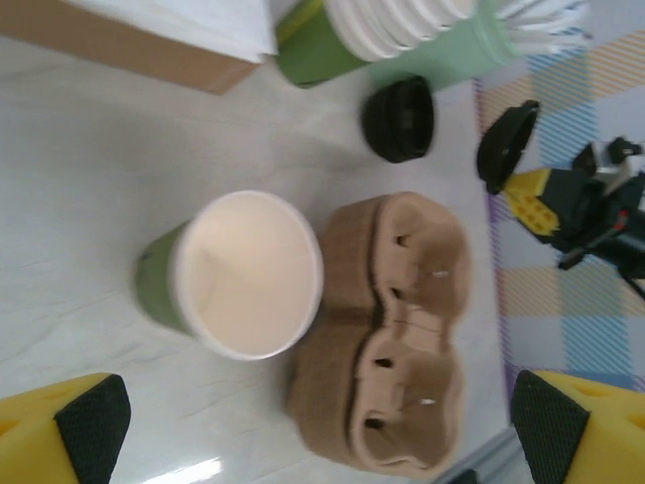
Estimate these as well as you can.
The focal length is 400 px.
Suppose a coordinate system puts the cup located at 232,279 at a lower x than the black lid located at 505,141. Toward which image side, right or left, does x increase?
Right

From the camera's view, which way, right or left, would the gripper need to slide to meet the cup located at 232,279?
Left

